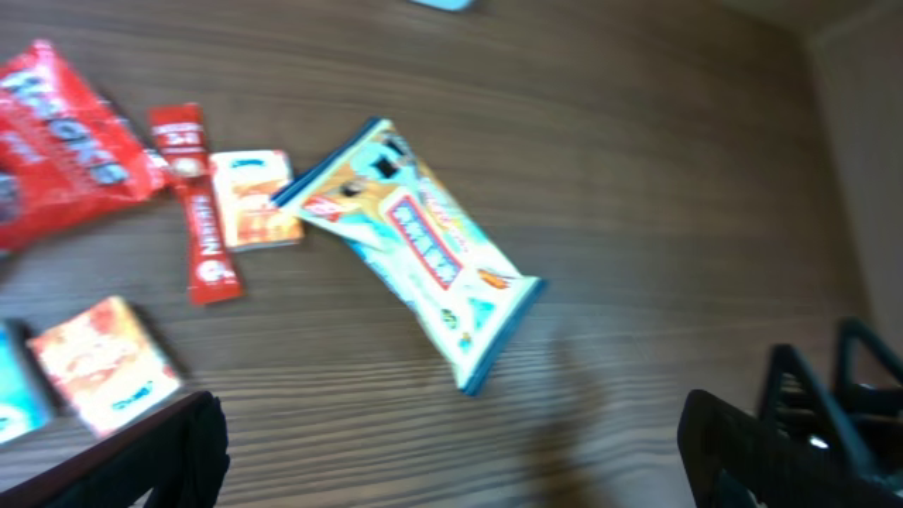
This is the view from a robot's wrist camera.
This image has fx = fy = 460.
Operator: Asked which side of the packet @ <371, 195> the red stick pack @ <177, 122> is on, which answer would be the truth, left or right?
Robot: Left
Operator: To narrow the gap between the red stick pack @ <177, 122> and the packet @ <371, 195> by nudging only the packet @ <371, 195>, which side of the packet @ <371, 195> do you touch, right or left, in the camera's view?
Robot: Right
Operator: If we cropped this photo down to only its left half, would the part of the red candy bag @ <79, 171> still be in it?
Robot: Yes
